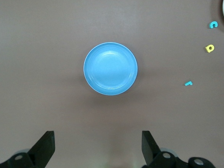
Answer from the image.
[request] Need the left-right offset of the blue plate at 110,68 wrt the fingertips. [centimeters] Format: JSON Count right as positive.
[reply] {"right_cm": 2.0}
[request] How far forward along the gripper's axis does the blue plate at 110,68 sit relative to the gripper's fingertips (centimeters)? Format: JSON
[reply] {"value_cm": 40.4}
